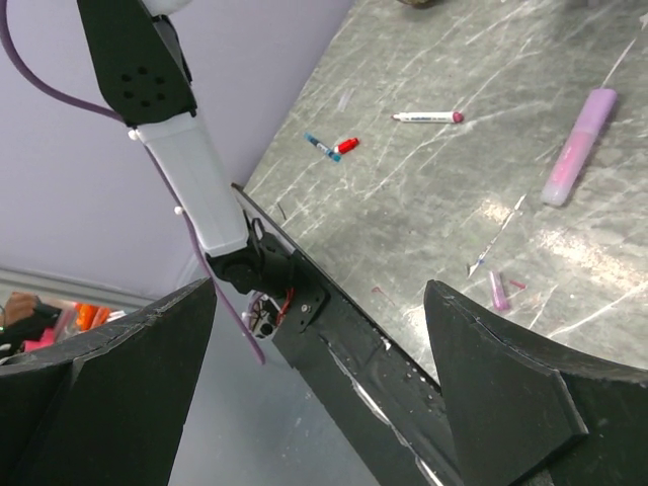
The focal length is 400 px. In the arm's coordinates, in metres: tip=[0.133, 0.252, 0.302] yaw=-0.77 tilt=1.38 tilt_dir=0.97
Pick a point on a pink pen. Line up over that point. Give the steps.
Pink pen: pixel (599, 103)
Where the gripper would land: (554, 367)
Offset right in the picture ≈ 0.095 m
Offset up in the picture ≈ 0.229 m
Picture right, in the arm's axes = (cos(yaw), sin(yaw)) = (cos(-0.77), sin(-0.77)) = (0.718, -0.696)
Picture up, in the arm's axes = (-sin(yaw), cos(yaw)) = (0.696, 0.718)
Move = offset right * picture right + offset up * picture up = 0.095 * (0.718, -0.696) + 0.229 * (0.696, 0.718) = (0.228, 0.098) m
Target = tip + move = (0.133, 0.252) + (0.228, 0.098) = (0.361, 0.350) m
Distance to move = sqrt(0.228^2 + 0.098^2) = 0.248 m
Lined up already (within 0.02 m)? 0.248 >= 0.02, so no
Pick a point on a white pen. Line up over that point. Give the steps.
White pen: pixel (426, 116)
Where the gripper would land: (554, 367)
Offset right in the picture ≈ -0.083 m
Offset up in the picture ≈ 0.326 m
Picture right, in the arm's axes = (cos(yaw), sin(yaw)) = (cos(-0.77), sin(-0.77)) = (0.718, -0.696)
Picture up, in the arm's axes = (-sin(yaw), cos(yaw)) = (0.696, 0.718)
Move = offset right * picture right + offset up * picture up = -0.083 * (0.718, -0.696) + 0.326 * (0.696, 0.718) = (0.167, 0.292) m
Target = tip + move = (0.133, 0.252) + (0.167, 0.292) = (0.300, 0.544) m
Distance to move = sqrt(0.167^2 + 0.292^2) = 0.336 m
Lined up already (within 0.02 m)? 0.336 >= 0.02, so no
